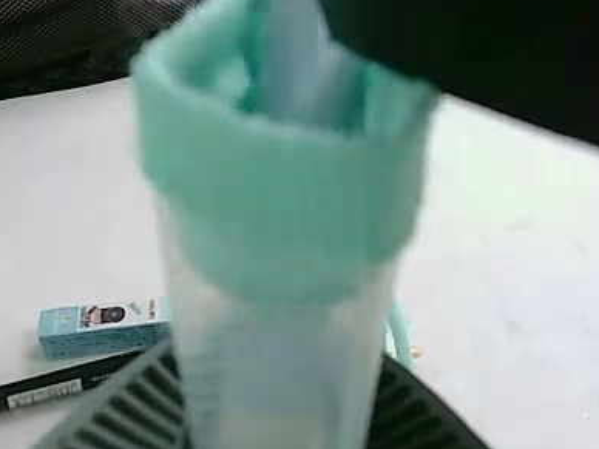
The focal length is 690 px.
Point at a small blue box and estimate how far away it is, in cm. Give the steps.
Position in the image: (99, 327)
Edges: (101, 305), (106, 352)
Span in the image = √((106 - 101)² + (352 - 305)²) = 47 px
Real span ≈ 2.1 cm
Distance from the camera = focal length × real span / span in the image = 690 × 2.1 / 47 = 30.8 cm
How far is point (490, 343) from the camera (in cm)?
31.9
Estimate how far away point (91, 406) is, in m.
0.100
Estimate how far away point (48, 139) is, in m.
0.440
